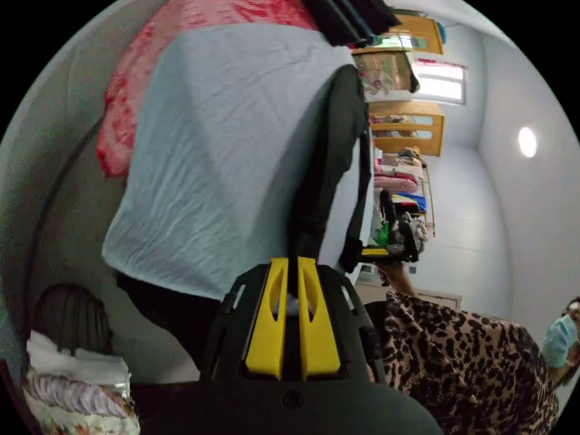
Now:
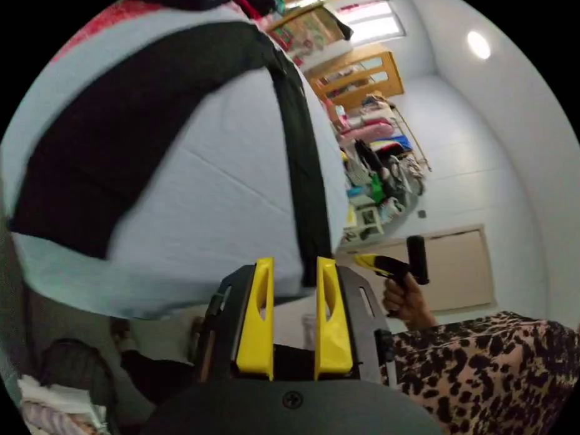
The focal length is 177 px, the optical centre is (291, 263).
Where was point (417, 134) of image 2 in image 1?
[435, 198]
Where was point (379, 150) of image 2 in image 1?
[398, 204]
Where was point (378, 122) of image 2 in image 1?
[406, 178]
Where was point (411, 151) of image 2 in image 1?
[424, 214]
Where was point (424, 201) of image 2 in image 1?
[418, 260]
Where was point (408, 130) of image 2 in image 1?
[429, 192]
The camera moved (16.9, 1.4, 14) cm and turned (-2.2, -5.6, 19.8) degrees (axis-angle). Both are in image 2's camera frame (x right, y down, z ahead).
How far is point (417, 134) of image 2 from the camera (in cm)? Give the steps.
Same point in image 1: (435, 198)
Lens distortion: too large to triangulate
Estimated depth ≈ 165.4 cm
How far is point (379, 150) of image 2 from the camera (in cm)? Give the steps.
Same point in image 1: (398, 204)
Lens distortion: too large to triangulate
Estimated depth ≈ 148.1 cm
